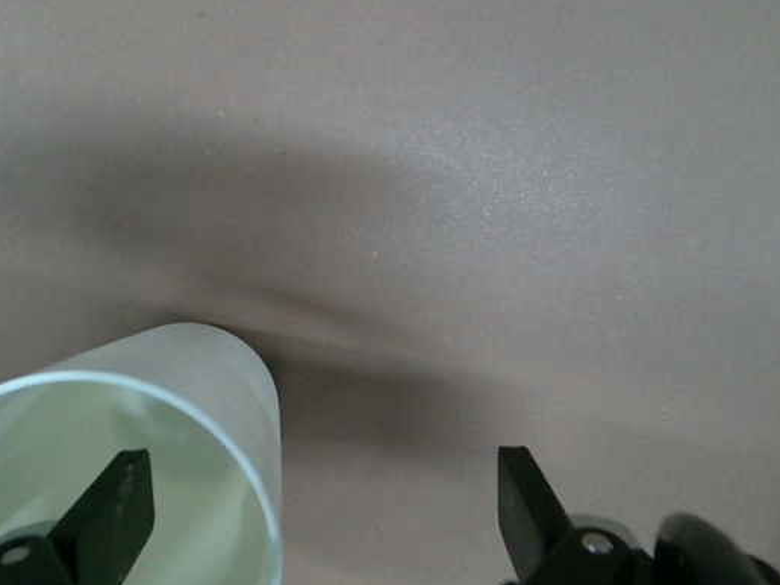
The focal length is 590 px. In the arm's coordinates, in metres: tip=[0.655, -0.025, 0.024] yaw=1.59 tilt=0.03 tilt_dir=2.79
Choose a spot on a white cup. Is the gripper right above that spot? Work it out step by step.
White cup: pixel (182, 391)
Where the gripper would land: (327, 415)
Gap right in the picture ~ -0.024 m
Gap up in the picture ~ 0.035 m
Picture right, in the arm's axes = (cos(yaw), sin(yaw)) = (cos(1.59), sin(1.59)) = (-0.019, 1.000)
Picture up, in the arm's axes = (-sin(yaw), cos(yaw)) = (-1.000, -0.019)
Move = gap right * picture right + gap up * picture up = -0.024 * (-0.019, 1.000) + 0.035 * (-1.000, -0.019) = (-0.035, -0.025) m
Goal = tip + move = (0.655, -0.025) + (-0.035, -0.025) = (0.620, -0.050) m
Distance to move = sqrt((-0.035)**2 + (-0.025)**2) = 0.043 m
Lined up (within 0.02 m)? 0.043 >= 0.02, so no
